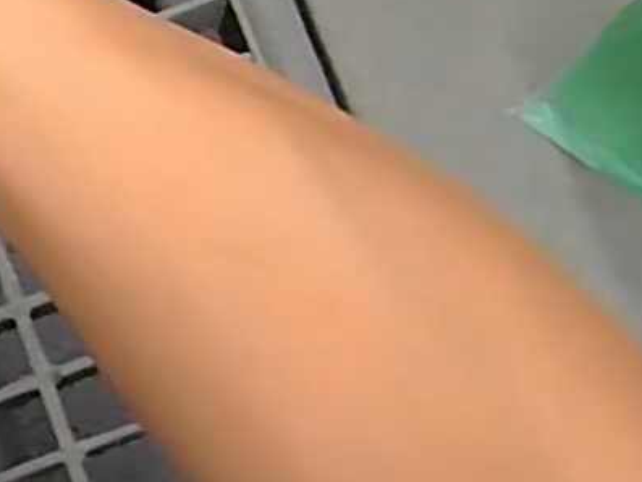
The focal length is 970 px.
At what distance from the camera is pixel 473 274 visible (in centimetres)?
16.3

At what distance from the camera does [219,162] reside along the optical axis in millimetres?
171

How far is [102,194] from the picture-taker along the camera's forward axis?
171 millimetres

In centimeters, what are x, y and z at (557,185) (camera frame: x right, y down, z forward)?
(11.3, -2.6, 49.3)

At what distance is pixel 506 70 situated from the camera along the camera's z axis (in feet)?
1.677

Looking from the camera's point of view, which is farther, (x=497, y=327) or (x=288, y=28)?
(x=288, y=28)

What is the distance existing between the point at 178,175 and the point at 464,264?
5.1cm

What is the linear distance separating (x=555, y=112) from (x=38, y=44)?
0.365m

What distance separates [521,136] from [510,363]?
36.1 cm

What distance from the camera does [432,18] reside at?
51.8 cm

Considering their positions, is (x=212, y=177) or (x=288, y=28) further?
(x=288, y=28)

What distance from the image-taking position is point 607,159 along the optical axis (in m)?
0.496

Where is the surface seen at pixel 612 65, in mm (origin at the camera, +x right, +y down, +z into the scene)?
(128, -77, 458)

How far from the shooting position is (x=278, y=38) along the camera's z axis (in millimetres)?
515

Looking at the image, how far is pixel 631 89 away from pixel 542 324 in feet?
1.038

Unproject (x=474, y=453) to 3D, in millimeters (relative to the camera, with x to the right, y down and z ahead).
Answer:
(24, 33, 154)

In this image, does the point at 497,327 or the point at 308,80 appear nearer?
the point at 497,327

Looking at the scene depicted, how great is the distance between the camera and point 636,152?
0.479 m

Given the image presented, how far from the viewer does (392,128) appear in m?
0.509
